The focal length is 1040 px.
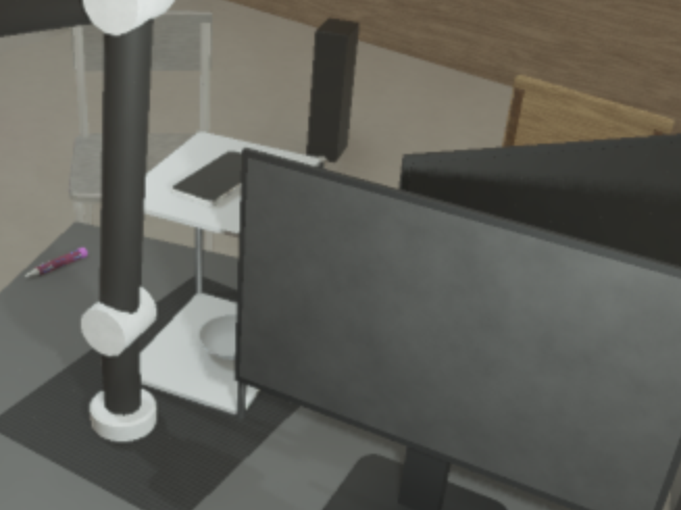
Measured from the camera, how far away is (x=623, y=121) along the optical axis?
2719 mm

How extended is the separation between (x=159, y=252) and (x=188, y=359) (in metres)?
0.349

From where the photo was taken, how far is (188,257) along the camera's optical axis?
193.1cm

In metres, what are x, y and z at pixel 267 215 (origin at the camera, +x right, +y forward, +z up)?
(-0.090, 1.277, 0.048)

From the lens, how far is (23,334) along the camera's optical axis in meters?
1.680

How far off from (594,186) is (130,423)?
0.710m

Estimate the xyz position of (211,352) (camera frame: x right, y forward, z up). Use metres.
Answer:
(-0.204, 1.631, -0.155)

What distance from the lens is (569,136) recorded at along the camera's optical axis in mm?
2819

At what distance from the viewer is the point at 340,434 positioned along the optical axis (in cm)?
153.6

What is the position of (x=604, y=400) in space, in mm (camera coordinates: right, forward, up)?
(293, 1186, -164)

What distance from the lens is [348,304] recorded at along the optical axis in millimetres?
1283

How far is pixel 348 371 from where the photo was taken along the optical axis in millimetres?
1330

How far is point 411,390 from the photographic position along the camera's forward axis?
1.299 m

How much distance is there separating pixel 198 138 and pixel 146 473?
0.537 m

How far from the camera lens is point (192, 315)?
1754 mm
